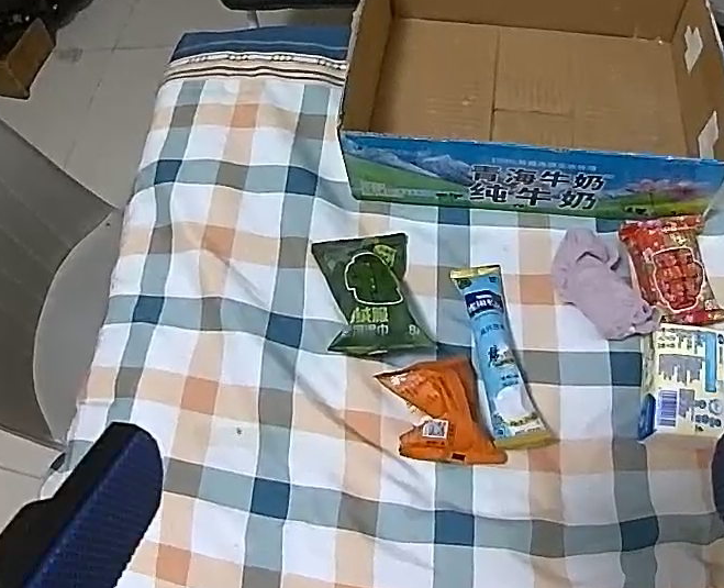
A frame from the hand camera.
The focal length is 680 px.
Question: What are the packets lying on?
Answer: A checked cloth

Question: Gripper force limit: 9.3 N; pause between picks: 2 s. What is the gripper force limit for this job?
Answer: The gripper force limit is 9.3 N.

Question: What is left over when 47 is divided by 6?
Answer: The remainder is 5, since 6 times 7 is 42.

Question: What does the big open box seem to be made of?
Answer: It seems to be made of cardboard.

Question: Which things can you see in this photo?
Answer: There are several colourful packets, a crumpled lilac item, a small printed box, a large open box, a checked cloth and part of a grey chair.

Question: Depth to the spot at [416, 234], please. Measure in inches. No need to be exact. Tell me briefly.
Answer: Looks like 25 inches.

Question: What's the camera's distance to the green packet at [365, 294]? Measure in inches. No need to be exact. Tell me briefly.
Answer: Somewhere near 22 inches.

